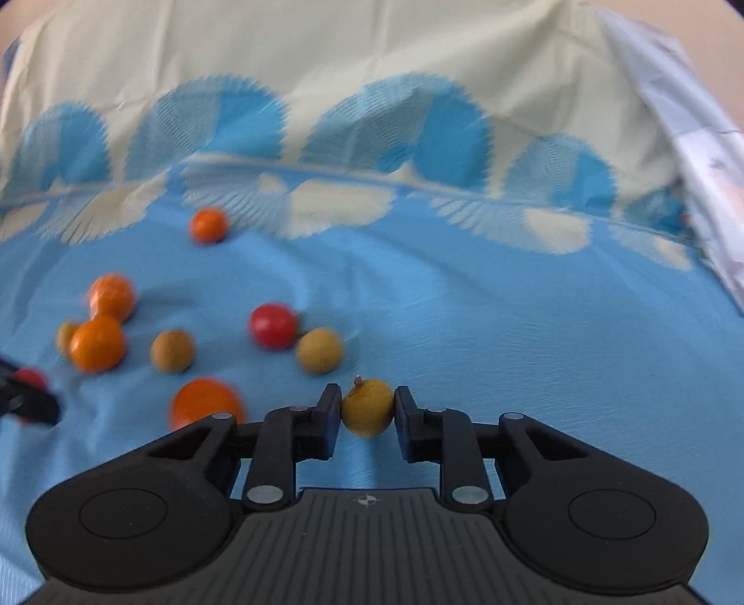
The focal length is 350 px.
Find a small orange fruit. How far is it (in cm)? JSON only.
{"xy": [99, 343], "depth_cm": 16.5}
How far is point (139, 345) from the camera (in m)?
0.20
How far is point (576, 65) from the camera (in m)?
0.40
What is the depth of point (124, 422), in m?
0.15
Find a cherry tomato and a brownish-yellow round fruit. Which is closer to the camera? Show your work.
Cherry tomato: at (272, 324), depth ~ 20.6 cm
Brownish-yellow round fruit: at (368, 406), depth ~ 11.9 cm
Depths: 11.9 < 20.6
Answer: brownish-yellow round fruit
